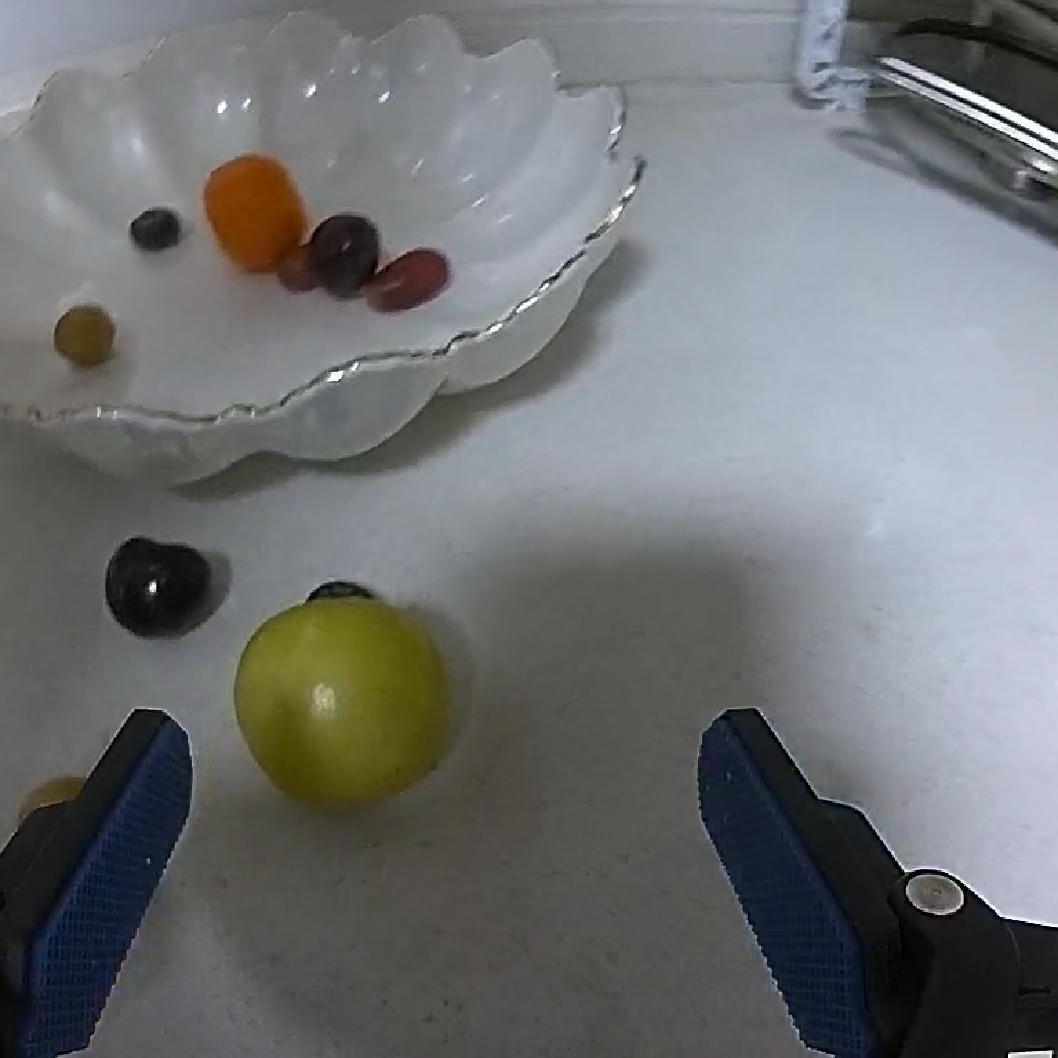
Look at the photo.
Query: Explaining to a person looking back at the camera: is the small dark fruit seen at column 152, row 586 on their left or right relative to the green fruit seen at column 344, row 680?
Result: right
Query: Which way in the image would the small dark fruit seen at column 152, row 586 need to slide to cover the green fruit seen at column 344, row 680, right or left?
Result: right
